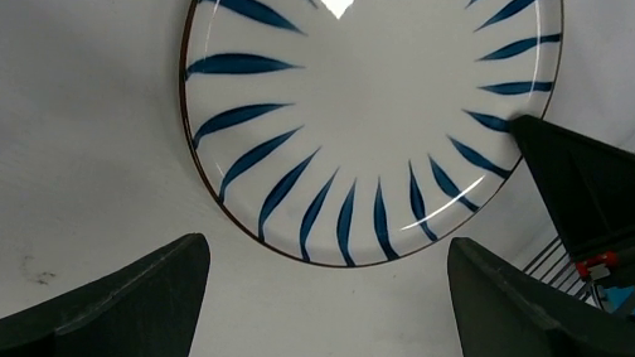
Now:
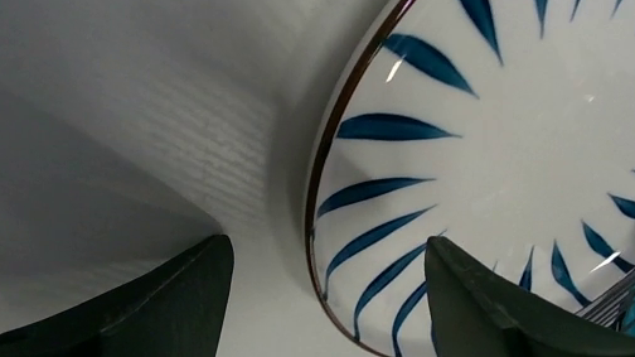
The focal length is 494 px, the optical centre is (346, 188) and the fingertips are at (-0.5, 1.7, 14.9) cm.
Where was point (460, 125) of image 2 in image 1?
[299, 58]
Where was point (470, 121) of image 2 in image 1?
[307, 54]
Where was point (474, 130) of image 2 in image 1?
[314, 61]
